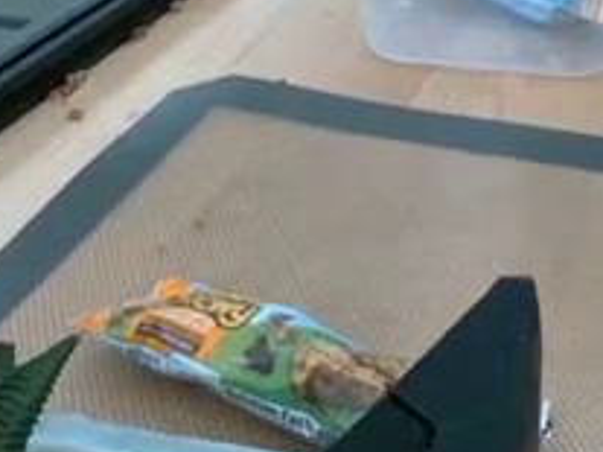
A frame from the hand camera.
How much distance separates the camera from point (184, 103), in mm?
439 mm

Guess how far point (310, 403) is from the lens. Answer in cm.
26.4 cm

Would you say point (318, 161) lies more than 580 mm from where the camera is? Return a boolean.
false

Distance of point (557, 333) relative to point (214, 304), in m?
0.106 m

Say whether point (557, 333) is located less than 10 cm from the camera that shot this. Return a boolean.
false

